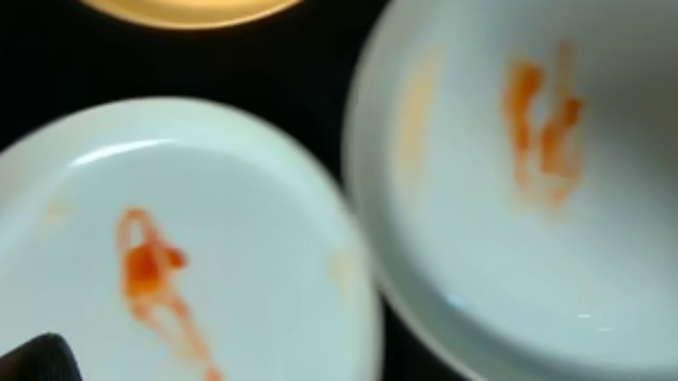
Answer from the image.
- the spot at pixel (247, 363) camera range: 0.274 meters
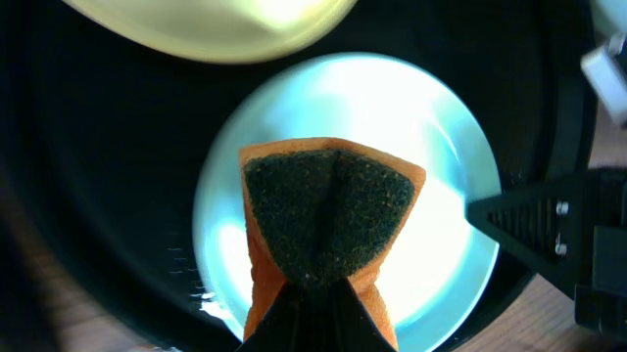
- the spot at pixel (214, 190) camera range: 0.173 meters
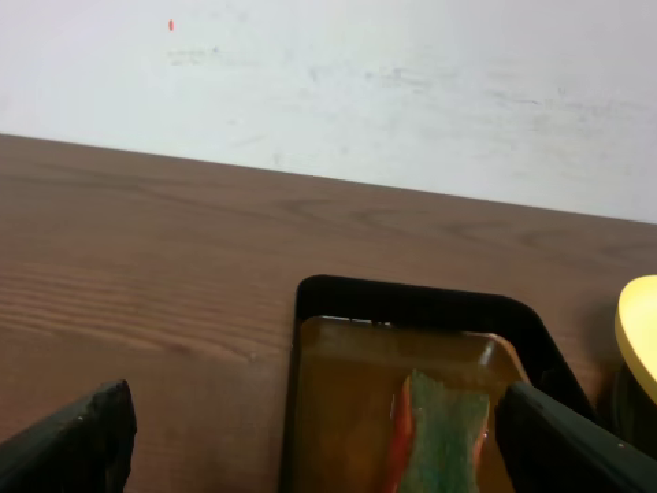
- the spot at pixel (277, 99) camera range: 0.556 meters
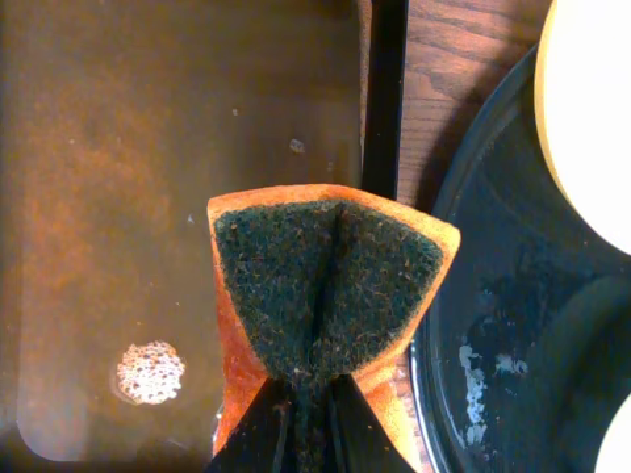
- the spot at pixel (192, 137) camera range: 0.201 meters
